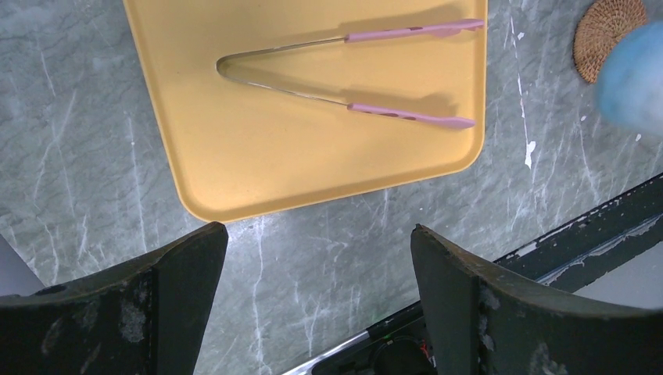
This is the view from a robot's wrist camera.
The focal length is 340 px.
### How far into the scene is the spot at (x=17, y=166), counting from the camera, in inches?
The camera is 10.2 in from the spot at (x=17, y=166).

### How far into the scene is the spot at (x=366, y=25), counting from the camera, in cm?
I'd say 30.1 cm.

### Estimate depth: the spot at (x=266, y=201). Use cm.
Depth: 32.3 cm.

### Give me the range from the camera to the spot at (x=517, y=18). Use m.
About 0.343 m.

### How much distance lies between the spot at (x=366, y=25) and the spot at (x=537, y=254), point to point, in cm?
About 37.1 cm apart.

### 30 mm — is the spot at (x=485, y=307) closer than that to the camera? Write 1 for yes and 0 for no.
0

